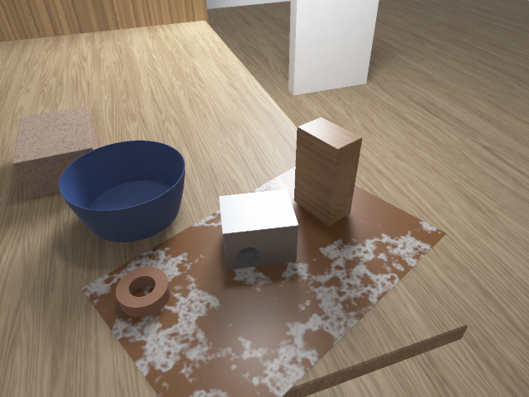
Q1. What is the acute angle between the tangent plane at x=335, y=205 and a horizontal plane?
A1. 90 deg

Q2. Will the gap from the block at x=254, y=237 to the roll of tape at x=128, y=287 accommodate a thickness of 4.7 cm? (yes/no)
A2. Yes

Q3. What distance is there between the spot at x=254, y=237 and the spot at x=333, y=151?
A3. 15.1 cm

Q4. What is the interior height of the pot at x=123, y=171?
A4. 6.8 cm

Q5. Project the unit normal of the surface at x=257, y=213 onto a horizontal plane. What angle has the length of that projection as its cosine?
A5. 90 deg

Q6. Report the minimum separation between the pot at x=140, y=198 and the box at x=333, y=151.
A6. 16.4 cm

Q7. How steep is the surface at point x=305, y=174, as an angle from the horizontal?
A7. 90 deg

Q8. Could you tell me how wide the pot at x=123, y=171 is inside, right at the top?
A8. 17.4 cm

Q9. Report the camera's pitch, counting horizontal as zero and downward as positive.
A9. 39 deg

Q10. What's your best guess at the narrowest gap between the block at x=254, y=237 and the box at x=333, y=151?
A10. 4.6 cm

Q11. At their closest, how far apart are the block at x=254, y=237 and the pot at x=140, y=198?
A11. 6.3 cm

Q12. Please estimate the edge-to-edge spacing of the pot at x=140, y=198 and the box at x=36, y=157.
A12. 2.2 cm

